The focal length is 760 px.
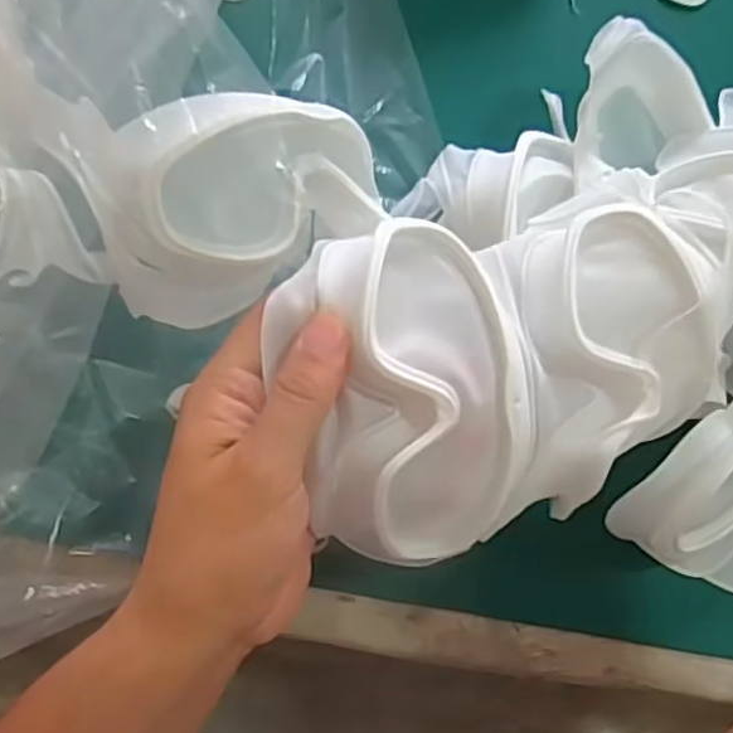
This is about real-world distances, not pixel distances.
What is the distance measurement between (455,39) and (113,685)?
0.328 m

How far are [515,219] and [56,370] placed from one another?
0.189 m

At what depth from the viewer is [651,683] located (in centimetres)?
31.7

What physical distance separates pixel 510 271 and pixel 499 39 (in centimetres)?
15.7

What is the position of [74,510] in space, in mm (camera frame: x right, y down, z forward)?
(-121, 63, 313)

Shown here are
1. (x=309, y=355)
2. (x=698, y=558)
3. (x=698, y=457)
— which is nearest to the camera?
(x=309, y=355)

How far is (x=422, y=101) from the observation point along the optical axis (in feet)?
1.239

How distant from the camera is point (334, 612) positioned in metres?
0.320

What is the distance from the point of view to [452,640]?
1.051 ft

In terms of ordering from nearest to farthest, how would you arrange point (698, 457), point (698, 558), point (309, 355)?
point (309, 355), point (698, 457), point (698, 558)

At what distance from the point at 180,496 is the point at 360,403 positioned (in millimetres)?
67

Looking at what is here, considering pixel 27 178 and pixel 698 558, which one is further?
pixel 698 558

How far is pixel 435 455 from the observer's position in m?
0.253

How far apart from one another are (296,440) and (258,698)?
0.813 feet

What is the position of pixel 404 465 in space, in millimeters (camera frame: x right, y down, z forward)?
(13, 35, 251)

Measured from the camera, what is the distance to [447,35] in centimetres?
39.3

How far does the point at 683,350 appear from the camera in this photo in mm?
272

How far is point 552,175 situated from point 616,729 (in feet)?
1.057

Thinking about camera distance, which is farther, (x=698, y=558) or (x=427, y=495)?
(x=698, y=558)

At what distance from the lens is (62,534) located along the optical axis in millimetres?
309

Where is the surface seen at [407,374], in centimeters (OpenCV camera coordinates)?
(1.4, 0.5, 25.2)

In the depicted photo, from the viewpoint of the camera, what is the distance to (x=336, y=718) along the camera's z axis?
412mm
